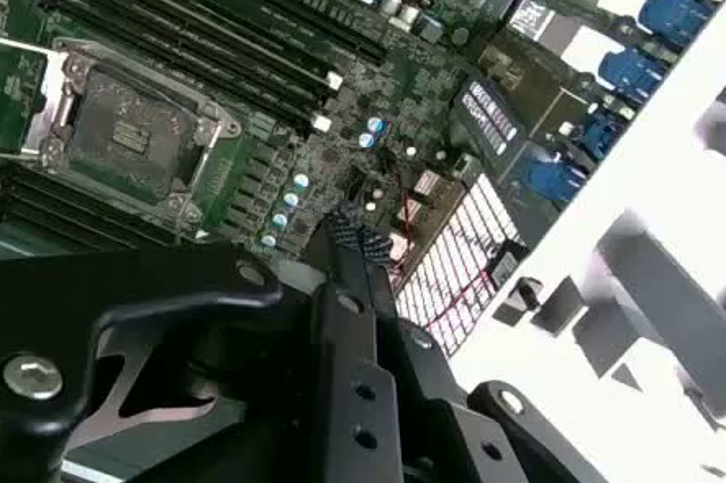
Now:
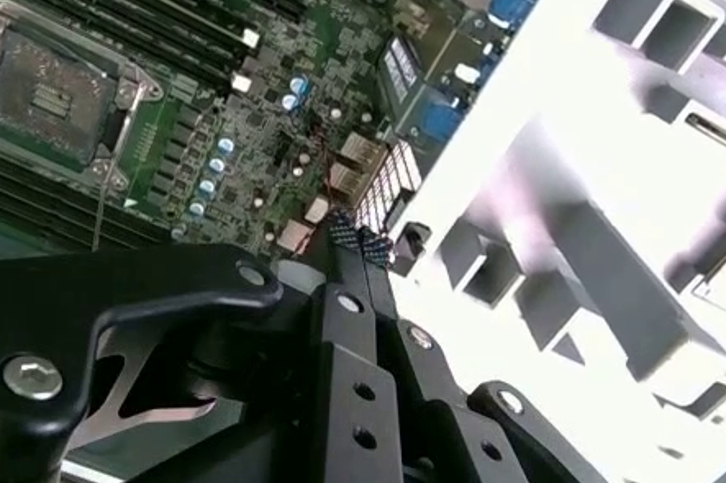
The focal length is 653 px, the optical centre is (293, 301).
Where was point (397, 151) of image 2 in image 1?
[476, 191]
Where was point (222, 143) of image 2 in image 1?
[297, 178]
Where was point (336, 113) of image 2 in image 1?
[411, 151]
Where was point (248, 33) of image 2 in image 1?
[332, 76]
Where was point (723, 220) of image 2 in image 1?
out of view
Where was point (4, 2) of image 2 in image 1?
[90, 43]
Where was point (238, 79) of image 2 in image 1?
[319, 119]
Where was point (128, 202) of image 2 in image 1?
[200, 233]
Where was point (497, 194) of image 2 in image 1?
hidden
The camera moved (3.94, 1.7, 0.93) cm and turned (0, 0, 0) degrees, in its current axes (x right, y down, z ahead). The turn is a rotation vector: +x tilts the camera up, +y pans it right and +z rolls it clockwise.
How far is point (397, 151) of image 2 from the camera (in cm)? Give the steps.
In image 1: (476, 191)
Lens distortion: small
Corrected for the turn = (476, 191) rotated by (0, 0, 0) degrees = (476, 191)
Disparity in x = 476 - 397 = 79 px
Pixels from centre = 476 - 293 = 183 px
Depth = (focal length * move right - pixels from centre * move ahead) / disparity = (653 * 3.94 - 183 * 0.93) / 79 = (2572.82 - 170.19) / 79 = 2402.63 / 79 = 30.4 cm
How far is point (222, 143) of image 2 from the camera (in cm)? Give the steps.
In image 1: (297, 178)
Lens distortion: small
Corrected for the turn = (297, 178) rotated by (0, 0, 0) degrees = (297, 178)
Disparity in x = 297 - 222 = 75 px
Pixels from centre = 297 - 293 = 4 px
Depth = (focal length * move right - pixels from centre * move ahead) / disparity = (653 * 3.94 - 4 * 0.93) / 75 = (2572.82 - 3.72) / 75 = 2569.1 / 75 = 34.3 cm
